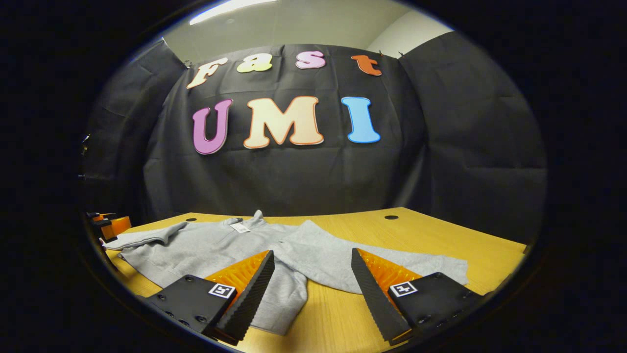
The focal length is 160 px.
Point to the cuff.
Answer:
(453, 272)

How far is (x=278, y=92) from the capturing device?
0.70 metres

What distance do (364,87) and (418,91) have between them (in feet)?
1.39

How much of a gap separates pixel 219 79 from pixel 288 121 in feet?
2.11

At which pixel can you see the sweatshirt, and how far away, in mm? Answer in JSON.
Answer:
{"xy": [205, 245], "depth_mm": 292}

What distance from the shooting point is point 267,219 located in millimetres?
628

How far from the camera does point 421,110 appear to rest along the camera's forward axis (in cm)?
75.5

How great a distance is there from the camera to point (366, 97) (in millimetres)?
738

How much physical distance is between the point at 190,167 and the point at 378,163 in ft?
3.27

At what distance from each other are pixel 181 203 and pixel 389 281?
1020mm

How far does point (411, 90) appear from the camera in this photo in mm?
751

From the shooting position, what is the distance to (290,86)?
0.71m

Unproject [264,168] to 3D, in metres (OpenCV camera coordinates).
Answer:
(-0.227, -0.064, 0.690)

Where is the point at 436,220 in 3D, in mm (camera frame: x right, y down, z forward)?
(465, 170, 444)

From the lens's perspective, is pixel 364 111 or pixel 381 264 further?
pixel 364 111

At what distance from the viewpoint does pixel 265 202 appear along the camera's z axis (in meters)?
0.70

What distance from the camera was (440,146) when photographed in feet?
2.25

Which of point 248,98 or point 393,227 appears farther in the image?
point 248,98

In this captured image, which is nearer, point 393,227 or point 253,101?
point 393,227
